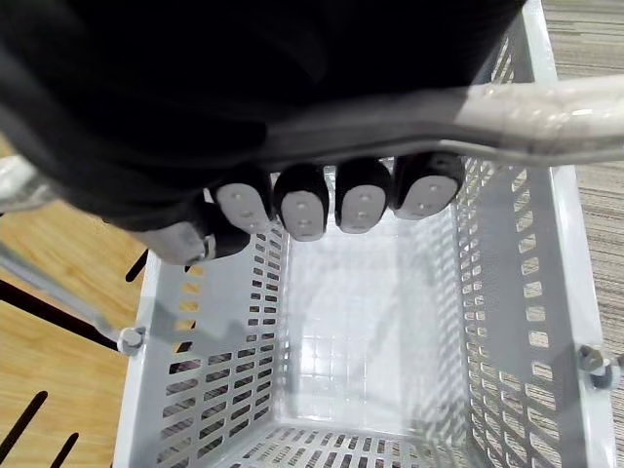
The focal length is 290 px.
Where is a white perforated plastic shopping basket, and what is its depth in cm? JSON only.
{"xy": [406, 345], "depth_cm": 32.4}
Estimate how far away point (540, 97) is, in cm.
6.0
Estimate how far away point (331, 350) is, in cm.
34.1
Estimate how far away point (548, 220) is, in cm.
13.9
